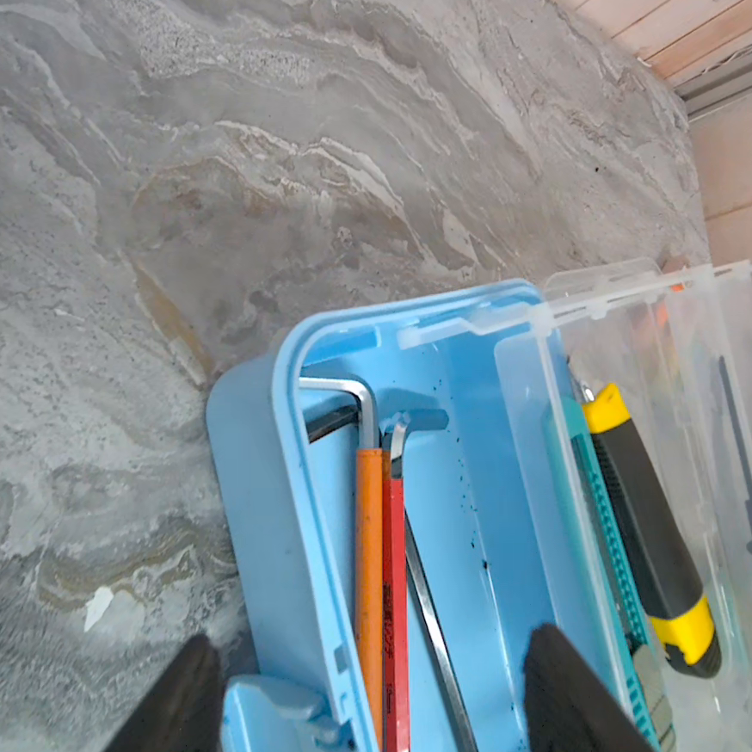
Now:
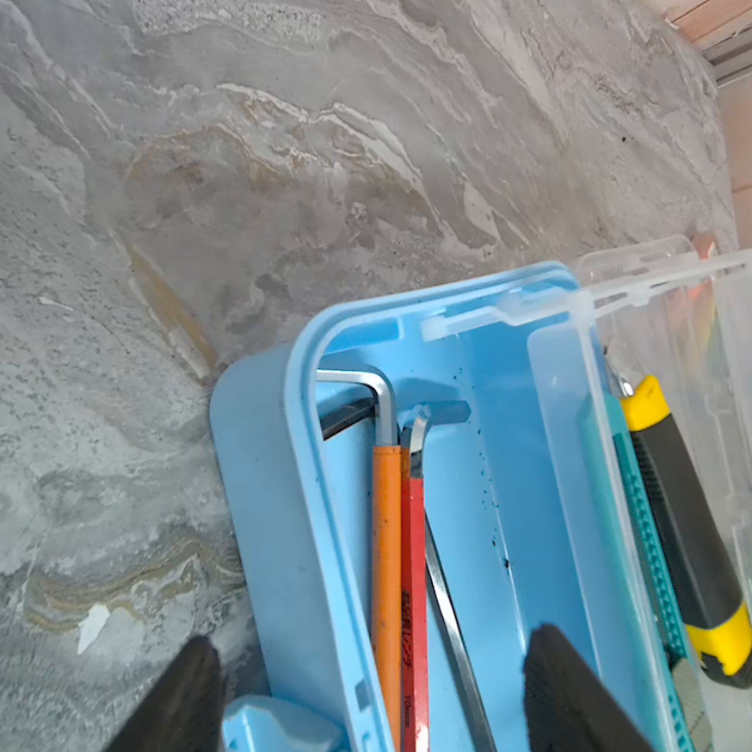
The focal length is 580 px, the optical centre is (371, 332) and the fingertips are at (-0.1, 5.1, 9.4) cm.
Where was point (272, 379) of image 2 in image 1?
[261, 381]
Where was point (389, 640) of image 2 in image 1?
[371, 629]
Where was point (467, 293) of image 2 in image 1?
[439, 306]
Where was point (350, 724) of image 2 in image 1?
[330, 687]
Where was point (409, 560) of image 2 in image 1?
[389, 555]
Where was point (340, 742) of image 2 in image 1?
[321, 707]
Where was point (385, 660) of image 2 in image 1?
[367, 647]
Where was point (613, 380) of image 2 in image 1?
[576, 387]
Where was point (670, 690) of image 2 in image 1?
[630, 673]
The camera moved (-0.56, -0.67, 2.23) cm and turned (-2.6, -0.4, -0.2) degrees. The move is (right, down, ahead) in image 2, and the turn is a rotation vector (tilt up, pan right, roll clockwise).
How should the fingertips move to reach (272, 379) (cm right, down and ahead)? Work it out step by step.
Match in image 1: (261, 381)
Lens distortion: small
Without the rotation = (261, 381) rotated by (2.6, 0.4, 0.2) degrees = (265, 354)
Parallax in y = 354 - 379 = -25 px
Pixels from centre = 354 - 332 = 22 px
Depth = (focal length · move down - pixels from centre · move ahead) / parallax = (580 · (-0.67) - 22 · 2.23) / (-25) = (-388.6 - 49.06) / (-25) = -437.66 / (-25) = 17.5 cm
Right of the camera = (x - centre x) · depth / focal length = (272 - 371) · 17.5 / 580 = -3.0 cm
Down from the camera = (y - centre y) · depth / focal length = (379 - 332) · 17.5 / 580 = 1.4 cm
Offset = (right, down, depth) - fingertips = (-3.0, 1.4, 17.5) - (-0.1, 5.1, 9.4) = (-2.9, -3.7, 8.1) cm
Would the fingertips close on that exact spot? no
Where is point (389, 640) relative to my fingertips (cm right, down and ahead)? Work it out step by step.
Match in image 1: (371, 629)
Lens distortion: small
Without the rotation = (371, 629) rotated by (2.6, 0.4, 0.2) degrees = (374, 597)
Parallax in y = 597 - 640 = -43 px
Pixels from centre = 597 - 332 = 265 px
Depth = (focal length · move down - pixels from centre · move ahead) / parallax = (580 · (-0.67) - 265 · 2.23) / (-43) = (-388.6 - 590.95) / (-43) = -979.55 / (-43) = 22.8 cm
Right of the camera ≈ 0.7 cm
Down from the camera ≈ 11.3 cm
Offset = (right, down, depth) - fingertips = (0.7, 11.3, 22.8) - (-0.1, 5.1, 9.4) = (0.8, 6.2, 13.4) cm
Would the fingertips close on that exact spot? no
